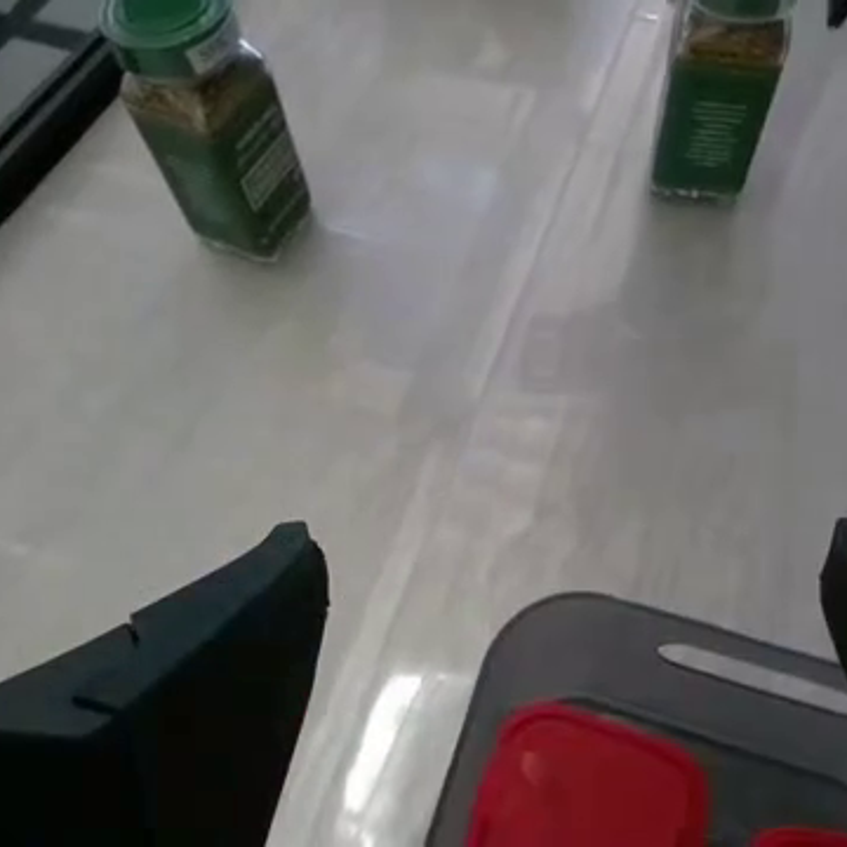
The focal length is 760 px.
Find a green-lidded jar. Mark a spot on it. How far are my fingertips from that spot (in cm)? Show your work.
Where the fingertips would meet: pixel (574, 564), depth ~ 11.0 cm
Green-lidded jar: pixel (201, 97), depth ~ 27.6 cm
Forward = object depth - fingertip depth = 27.6 - 11.0 = 16.6 cm
Right of the fingertips ~ -12.1 cm
Down from the fingertips ~ -14.1 cm
Total distance = sqrt(forward**2 + right**2 + down**2) = sqrt(16.6**2 + (-12.1)**2 + (-14.1)**2) = 24.9 cm
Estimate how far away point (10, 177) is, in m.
0.366
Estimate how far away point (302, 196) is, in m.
0.348
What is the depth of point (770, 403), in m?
0.309
